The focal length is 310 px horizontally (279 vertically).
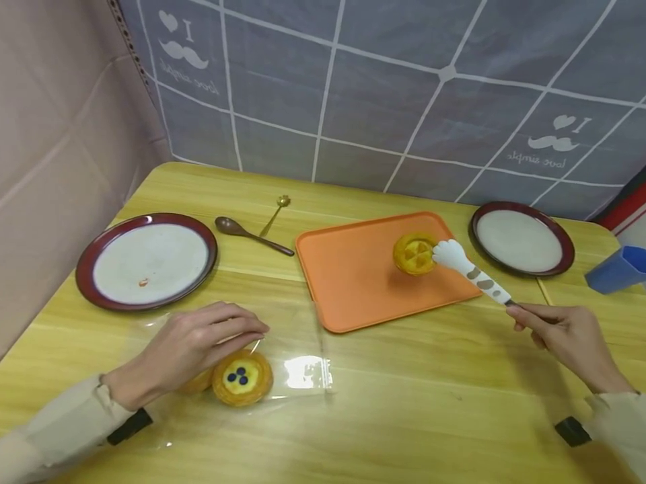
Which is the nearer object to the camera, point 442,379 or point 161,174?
point 442,379

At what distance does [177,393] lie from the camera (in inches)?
15.95

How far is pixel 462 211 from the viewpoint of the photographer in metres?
0.672

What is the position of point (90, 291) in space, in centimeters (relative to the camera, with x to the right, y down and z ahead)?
(-34.5, 8.3, 48.9)

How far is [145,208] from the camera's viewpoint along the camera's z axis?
23.79 inches

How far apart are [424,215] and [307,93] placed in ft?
1.059

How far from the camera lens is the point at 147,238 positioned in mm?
565

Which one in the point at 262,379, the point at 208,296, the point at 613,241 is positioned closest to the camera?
the point at 262,379

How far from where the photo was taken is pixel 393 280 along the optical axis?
1.701 feet

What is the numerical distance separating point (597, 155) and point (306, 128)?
1.683 feet

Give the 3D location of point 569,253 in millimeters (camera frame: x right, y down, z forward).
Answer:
(470, 24, 572)

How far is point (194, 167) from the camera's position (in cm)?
68.1

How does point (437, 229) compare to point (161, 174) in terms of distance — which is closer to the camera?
point (437, 229)

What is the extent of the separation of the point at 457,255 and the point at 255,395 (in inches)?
13.35

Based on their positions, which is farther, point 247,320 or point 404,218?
point 404,218

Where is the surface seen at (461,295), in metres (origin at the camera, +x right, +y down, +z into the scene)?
(0.236, 0.100, 0.521)

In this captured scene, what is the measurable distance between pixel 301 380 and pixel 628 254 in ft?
1.851

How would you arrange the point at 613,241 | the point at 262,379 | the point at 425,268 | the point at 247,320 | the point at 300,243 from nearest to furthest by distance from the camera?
the point at 247,320
the point at 262,379
the point at 425,268
the point at 300,243
the point at 613,241

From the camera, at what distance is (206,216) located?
59.0 cm

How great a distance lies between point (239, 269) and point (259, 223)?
11.1 centimetres

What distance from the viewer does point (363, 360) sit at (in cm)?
45.3

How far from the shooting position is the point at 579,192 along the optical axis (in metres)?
0.608

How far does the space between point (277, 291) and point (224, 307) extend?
164 millimetres
